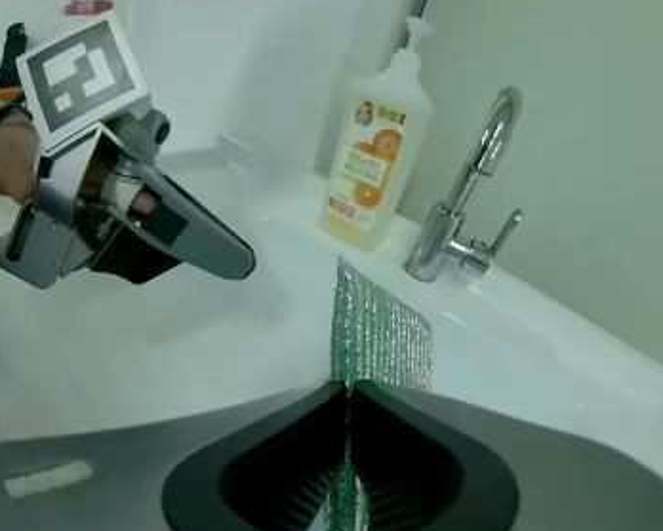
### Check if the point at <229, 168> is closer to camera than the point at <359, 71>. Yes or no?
no

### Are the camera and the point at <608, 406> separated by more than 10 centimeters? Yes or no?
yes

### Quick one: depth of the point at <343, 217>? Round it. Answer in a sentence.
The point at <343, 217> appears at a camera distance of 38 centimeters.

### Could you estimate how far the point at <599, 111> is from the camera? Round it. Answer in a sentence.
The point at <599, 111> sits 30 centimeters from the camera.

